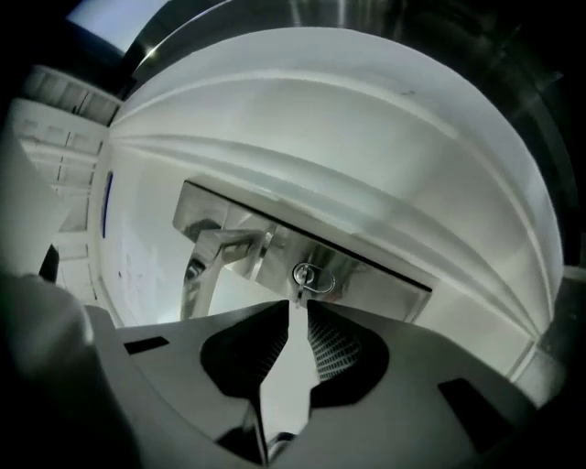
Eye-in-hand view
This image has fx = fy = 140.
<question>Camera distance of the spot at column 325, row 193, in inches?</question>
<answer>3.6 inches</answer>
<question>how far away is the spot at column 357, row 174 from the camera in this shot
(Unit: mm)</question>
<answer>84 millimetres</answer>
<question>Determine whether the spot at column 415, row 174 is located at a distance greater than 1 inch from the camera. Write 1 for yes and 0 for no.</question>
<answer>1</answer>
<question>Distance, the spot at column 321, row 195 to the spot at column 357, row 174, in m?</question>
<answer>0.028 metres</answer>
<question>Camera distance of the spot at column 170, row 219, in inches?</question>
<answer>6.6 inches</answer>
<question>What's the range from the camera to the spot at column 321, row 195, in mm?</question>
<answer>94 millimetres</answer>
